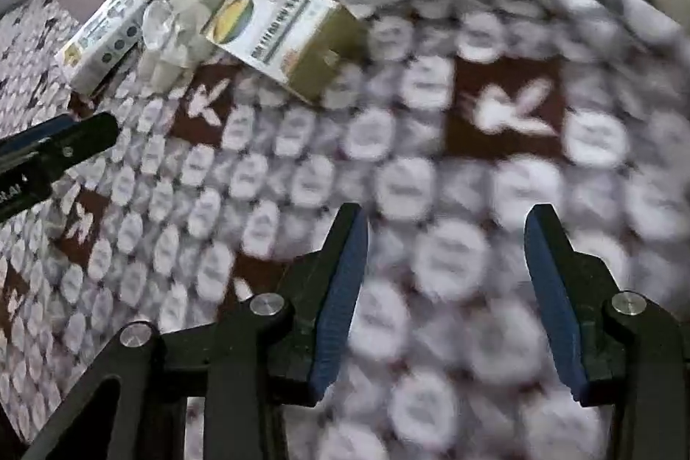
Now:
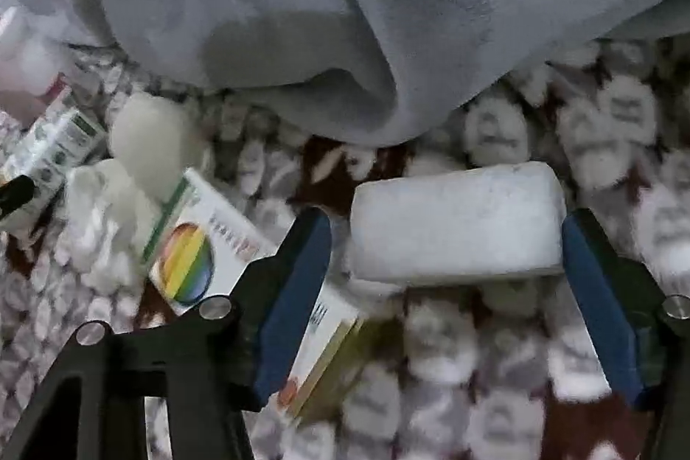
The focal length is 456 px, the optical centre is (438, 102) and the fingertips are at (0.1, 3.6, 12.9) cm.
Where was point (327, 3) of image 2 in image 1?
out of view
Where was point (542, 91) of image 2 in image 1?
out of view
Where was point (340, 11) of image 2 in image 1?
out of view
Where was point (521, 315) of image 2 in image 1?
[440, 16]
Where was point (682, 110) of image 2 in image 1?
out of view
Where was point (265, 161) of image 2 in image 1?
out of view
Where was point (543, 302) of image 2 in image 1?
[453, 1]
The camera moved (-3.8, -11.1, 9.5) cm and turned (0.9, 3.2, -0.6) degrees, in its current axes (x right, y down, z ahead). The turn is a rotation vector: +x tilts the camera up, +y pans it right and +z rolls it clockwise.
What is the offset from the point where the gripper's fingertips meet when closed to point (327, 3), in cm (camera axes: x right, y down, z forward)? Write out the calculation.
Match in image 1: out of view, so can't triangulate
Depth by eye ≈ 15.1 cm
Right of the camera ≈ -3.8 cm
Down from the camera ≈ -3.4 cm
Offset = (right, down, depth) - fingertips = (-3.8, -3.4, 15.1) - (0.1, 3.6, 12.9) = (-3.9, -7.0, 2.2) cm
Between the fingers? no
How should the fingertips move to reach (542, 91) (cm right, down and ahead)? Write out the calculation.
Match in image 1: out of view, so can't triangulate
Depth by eye ≈ 15.7 cm
Right of the camera = (x - centre x) * depth / focal length = (542 - 438) * 15.7 / 456 = 3.6 cm
Down from the camera = (y - centre y) * depth / focal length = (91 - 102) * 15.7 / 456 = -0.4 cm
Offset = (right, down, depth) - fingertips = (3.6, -0.4, 15.7) - (0.1, 3.6, 12.9) = (3.5, -4.0, 2.8) cm
Between the fingers? no
